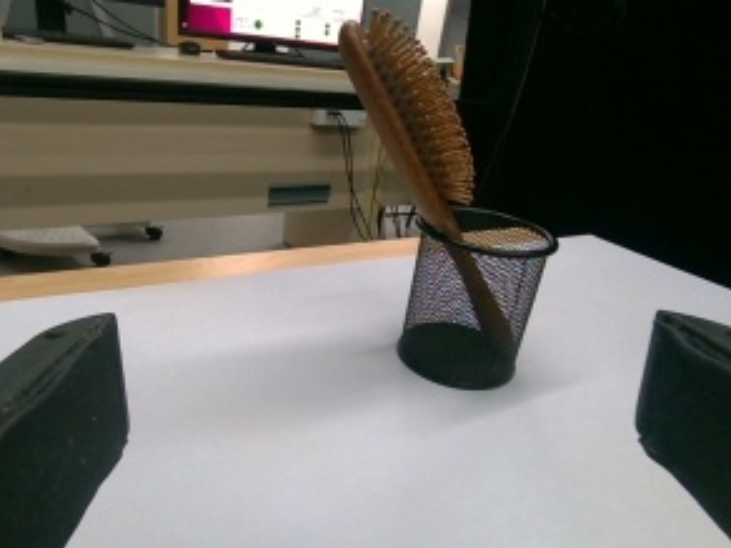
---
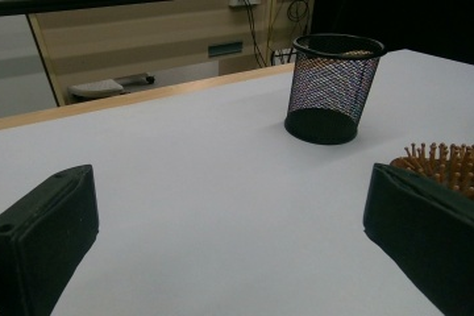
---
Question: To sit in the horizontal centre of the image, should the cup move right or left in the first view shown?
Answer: Left.

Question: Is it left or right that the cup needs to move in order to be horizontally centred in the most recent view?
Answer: Left.

